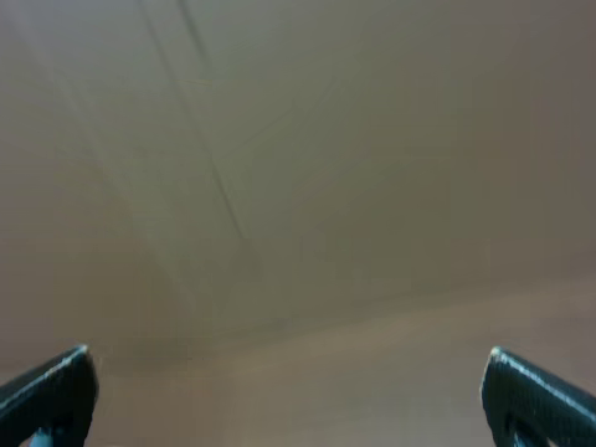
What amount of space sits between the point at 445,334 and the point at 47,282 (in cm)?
71.1

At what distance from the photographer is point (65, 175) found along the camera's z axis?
613 millimetres

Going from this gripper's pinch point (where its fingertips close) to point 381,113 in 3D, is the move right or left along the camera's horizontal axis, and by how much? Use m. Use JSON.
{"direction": "right", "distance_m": 0.119}

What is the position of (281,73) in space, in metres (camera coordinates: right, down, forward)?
(-0.023, -0.202, 0.543)

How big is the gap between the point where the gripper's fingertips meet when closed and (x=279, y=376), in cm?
68.3

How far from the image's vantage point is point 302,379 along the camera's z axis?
71.1 centimetres

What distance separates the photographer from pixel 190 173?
610 millimetres

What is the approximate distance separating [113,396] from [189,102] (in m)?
0.629

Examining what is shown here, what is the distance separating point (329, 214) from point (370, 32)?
10.41 inches

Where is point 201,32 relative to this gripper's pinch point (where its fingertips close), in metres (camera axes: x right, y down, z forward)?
(-0.123, -0.284, 0.425)

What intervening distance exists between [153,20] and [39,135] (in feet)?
0.815

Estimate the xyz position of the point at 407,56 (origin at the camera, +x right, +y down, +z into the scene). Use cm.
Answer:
(14.4, -22.0, 53.1)

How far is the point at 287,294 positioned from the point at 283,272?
1.89 inches

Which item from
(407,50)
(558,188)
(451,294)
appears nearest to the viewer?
(407,50)

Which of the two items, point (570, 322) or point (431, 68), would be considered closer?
point (431, 68)

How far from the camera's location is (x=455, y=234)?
654 millimetres

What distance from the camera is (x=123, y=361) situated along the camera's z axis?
2.618ft

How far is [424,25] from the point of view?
1.686 ft

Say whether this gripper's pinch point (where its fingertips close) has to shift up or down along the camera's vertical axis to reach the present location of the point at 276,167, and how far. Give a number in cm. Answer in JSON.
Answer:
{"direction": "up", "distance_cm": 11.9}

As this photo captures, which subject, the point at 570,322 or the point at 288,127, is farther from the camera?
the point at 570,322

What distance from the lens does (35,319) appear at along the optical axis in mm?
754

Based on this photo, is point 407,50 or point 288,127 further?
point 288,127

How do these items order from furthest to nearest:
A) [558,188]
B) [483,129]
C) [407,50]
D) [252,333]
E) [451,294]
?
[252,333], [451,294], [558,188], [483,129], [407,50]

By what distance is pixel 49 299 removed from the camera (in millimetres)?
730

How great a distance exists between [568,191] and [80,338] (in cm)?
89.3

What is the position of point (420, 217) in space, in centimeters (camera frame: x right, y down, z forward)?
(19.3, -0.9, 64.2)

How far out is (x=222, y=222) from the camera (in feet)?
2.128
